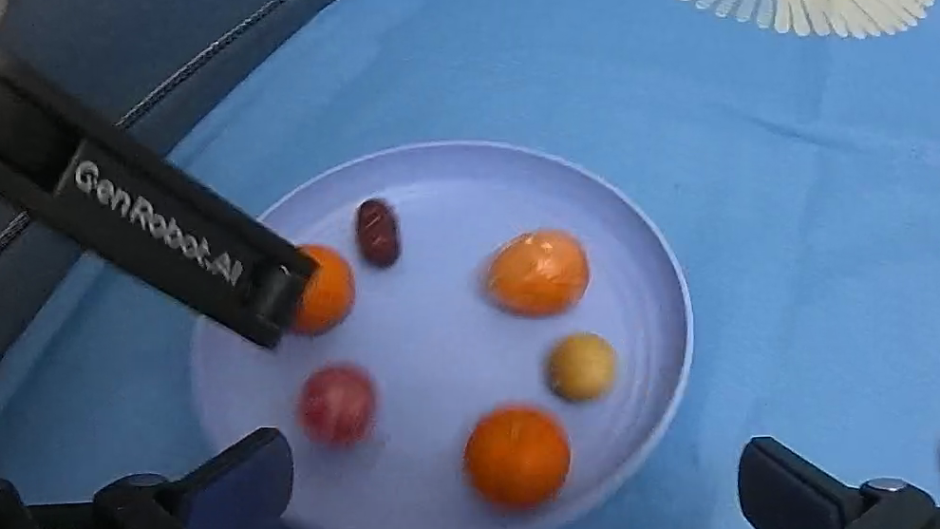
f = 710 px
the blue cloth near <804, 174> is the destination; in depth from the camera, the orange fruit near <519, 448> goes farther
Carrying the red fruit near <334, 409> to the orange fruit near <519, 448> means a horizontal move to the right in the frame.
Carrying the blue cloth near <804, 174> to the orange fruit near <519, 448> means a horizontal move to the left in the frame.
For the blue cloth near <804, 174> versus the orange fruit near <519, 448> in the camera frame, the vertical direction is up.
Toward the blue cloth near <804, 174>, the red fruit near <334, 409> must move in the image in this vertical direction: up.
